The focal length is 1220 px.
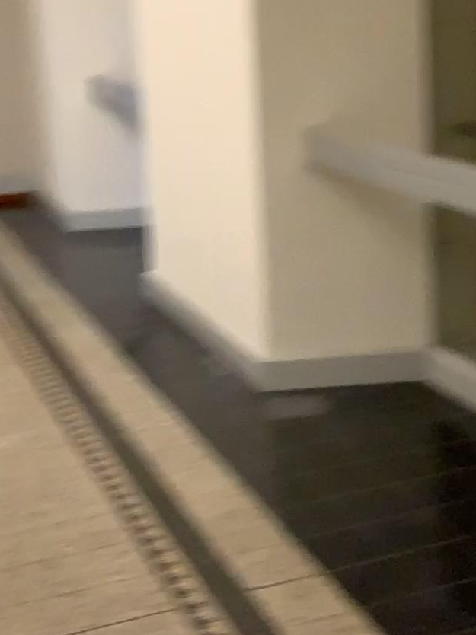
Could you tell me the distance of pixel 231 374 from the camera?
15.3 feet

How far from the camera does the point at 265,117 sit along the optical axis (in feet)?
14.0

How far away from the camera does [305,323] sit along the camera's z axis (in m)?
4.52

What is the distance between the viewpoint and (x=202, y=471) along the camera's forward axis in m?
3.79

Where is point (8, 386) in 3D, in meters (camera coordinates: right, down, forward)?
(-0.86, 0.25, 4.65)

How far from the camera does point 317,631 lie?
2856mm

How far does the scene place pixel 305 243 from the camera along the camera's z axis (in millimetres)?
4414

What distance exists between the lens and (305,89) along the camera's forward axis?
4.26 m

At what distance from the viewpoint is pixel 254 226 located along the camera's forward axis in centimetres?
441

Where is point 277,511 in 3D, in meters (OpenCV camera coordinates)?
(0.11, 0.54, 3.50)

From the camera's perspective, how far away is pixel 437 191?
3.38 metres
